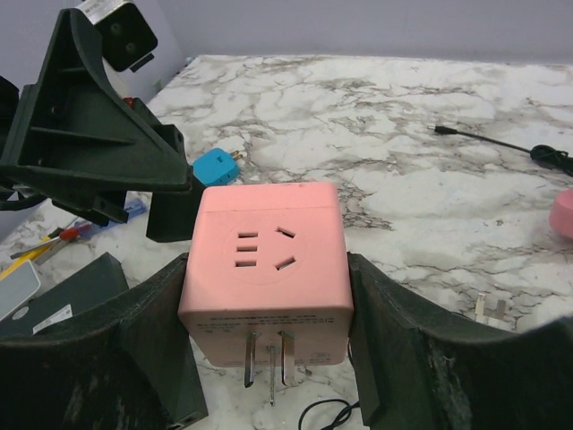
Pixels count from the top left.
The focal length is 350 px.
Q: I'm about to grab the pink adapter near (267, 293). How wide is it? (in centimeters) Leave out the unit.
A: 5.7
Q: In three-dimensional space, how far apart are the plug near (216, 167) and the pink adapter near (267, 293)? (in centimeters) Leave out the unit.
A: 39.9
